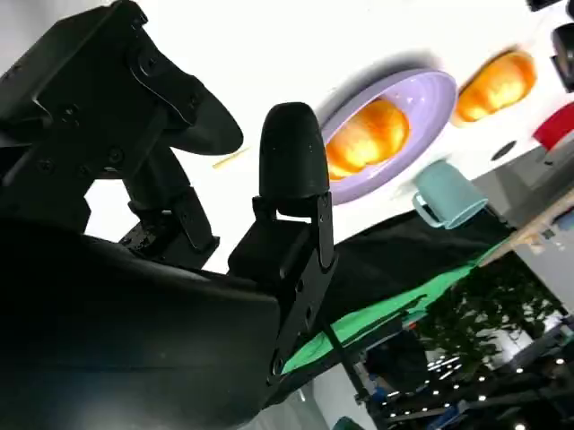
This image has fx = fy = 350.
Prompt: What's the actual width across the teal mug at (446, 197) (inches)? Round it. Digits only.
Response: 4

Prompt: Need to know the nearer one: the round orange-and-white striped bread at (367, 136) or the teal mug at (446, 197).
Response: round orange-and-white striped bread

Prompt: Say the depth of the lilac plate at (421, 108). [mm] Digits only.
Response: 398

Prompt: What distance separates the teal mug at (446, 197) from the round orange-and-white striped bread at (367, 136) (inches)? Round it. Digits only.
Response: 11

